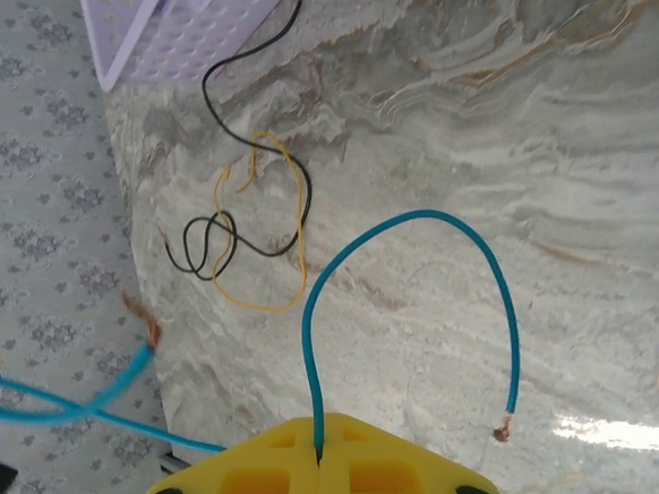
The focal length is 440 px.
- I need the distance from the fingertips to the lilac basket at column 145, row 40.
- Approx. 25.5 cm
